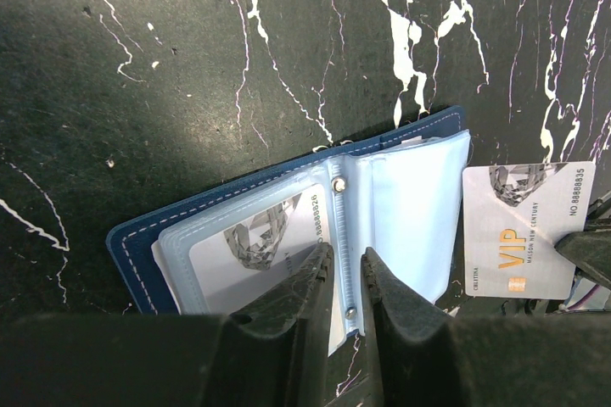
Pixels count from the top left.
[request] With pixel columns counted from the left edge, is the grey-white credit card near x=525, y=201's column minus the centre column positive or negative?
[reply] Positive.
[request] After rotating the picture half a turn, is the wallet near x=368, y=194 on the right or left of the grey-white credit card near x=525, y=201?
[reply] Right.
